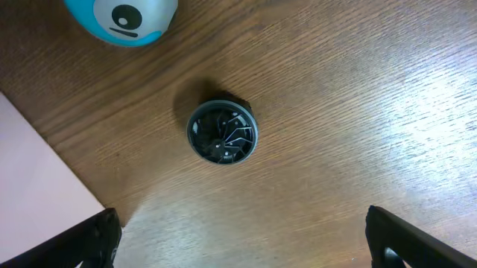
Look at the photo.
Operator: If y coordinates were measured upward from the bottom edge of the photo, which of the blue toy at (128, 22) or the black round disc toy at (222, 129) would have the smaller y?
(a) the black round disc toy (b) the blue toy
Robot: a
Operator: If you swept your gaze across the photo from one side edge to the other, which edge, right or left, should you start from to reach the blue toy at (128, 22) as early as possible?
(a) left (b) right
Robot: a
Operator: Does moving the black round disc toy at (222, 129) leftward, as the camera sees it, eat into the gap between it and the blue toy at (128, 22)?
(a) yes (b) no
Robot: a
